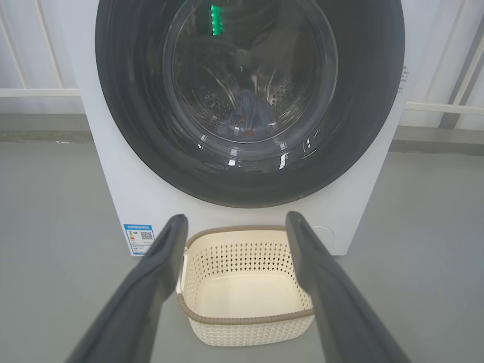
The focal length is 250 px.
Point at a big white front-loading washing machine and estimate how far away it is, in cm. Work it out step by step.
Pixel: (290, 147)
Endpoints: (91, 127), (395, 127)
Apparent size = 395 - 91 = 304 px
Actual size ≈ 56.3 cm
Depth = focal length · actual size / apparent size = 250 · 56.3 / 304 = 46.3 cm
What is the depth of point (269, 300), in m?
0.552
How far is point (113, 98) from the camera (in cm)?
38.4
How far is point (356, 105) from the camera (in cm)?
40.1
